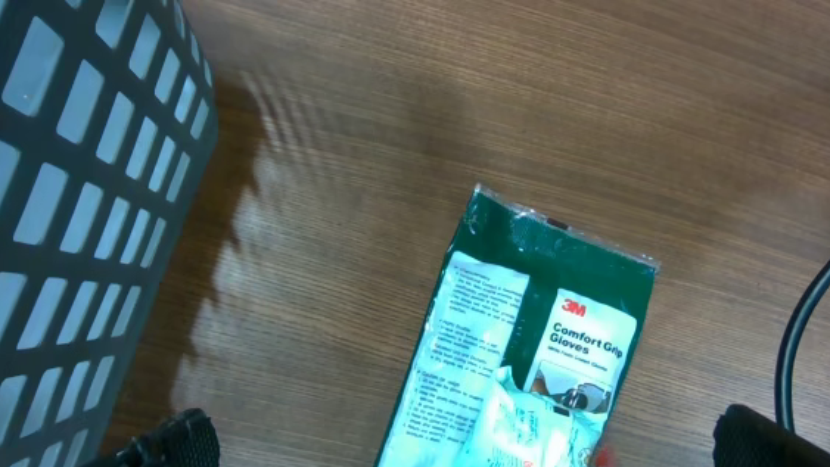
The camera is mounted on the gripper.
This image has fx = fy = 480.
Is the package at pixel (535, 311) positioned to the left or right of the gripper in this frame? right
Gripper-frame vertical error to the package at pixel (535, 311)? Down: 0.085 meters.
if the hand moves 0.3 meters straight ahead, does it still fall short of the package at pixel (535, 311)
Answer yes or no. No.
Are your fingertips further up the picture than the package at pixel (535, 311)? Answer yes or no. No.
